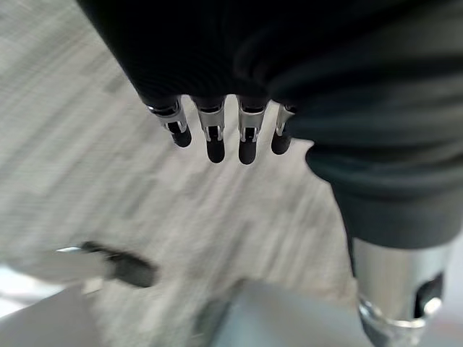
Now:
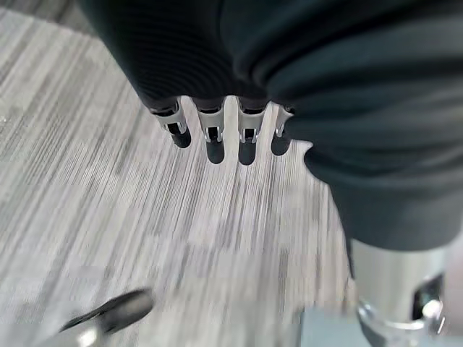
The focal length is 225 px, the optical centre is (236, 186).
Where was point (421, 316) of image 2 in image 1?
on the gripper
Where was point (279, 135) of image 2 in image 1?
on the gripper
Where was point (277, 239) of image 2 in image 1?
[246, 210]
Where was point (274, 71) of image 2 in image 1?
on the gripper
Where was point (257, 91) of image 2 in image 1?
on the gripper
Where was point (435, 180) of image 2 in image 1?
on the gripper
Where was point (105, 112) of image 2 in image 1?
hidden
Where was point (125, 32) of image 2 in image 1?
on the gripper
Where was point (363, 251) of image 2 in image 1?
on the gripper
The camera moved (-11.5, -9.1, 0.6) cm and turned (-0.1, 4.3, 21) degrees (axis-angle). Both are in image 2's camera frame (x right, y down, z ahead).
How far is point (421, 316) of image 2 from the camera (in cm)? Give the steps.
In image 1: it moves with the camera, so can't triangulate
Estimated depth ≈ 8.1 cm
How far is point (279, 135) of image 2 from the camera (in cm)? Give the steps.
In image 1: it moves with the camera, so can't triangulate
Estimated depth ≈ 15.2 cm
